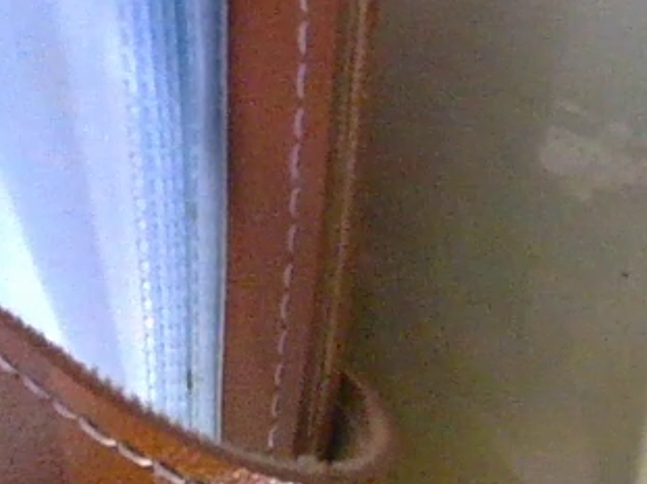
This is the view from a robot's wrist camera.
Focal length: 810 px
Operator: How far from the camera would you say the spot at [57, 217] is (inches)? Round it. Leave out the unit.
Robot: 3
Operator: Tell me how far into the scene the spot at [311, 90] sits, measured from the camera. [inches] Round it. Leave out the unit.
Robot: 2
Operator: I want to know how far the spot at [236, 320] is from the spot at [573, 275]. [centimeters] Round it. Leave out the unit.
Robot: 3
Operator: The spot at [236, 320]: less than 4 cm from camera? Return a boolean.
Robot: false
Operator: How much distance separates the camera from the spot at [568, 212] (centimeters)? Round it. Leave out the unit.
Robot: 6
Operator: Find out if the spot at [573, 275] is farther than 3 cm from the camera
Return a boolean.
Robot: true
